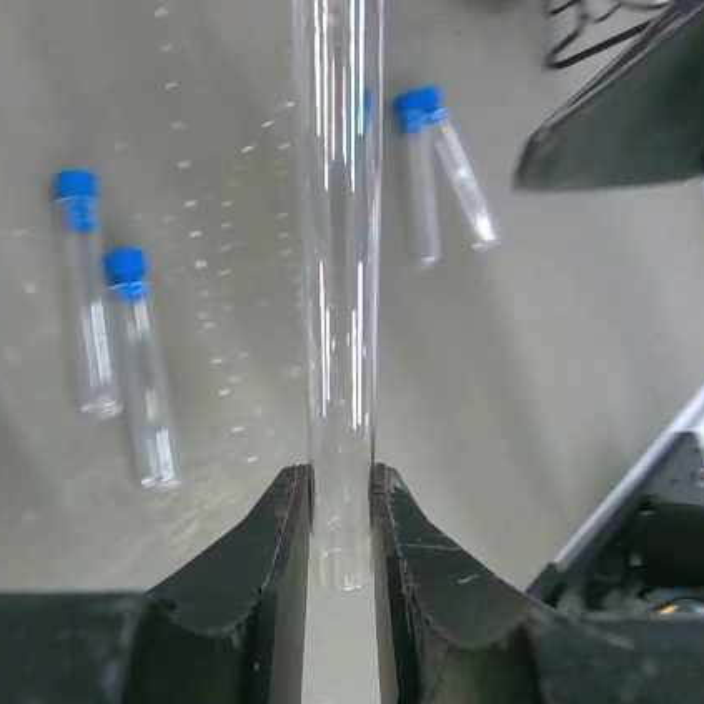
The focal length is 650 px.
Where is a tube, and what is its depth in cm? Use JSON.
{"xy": [340, 248], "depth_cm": 11.4}
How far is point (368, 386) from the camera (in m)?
0.13
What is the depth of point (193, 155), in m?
0.26
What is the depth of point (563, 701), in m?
0.03
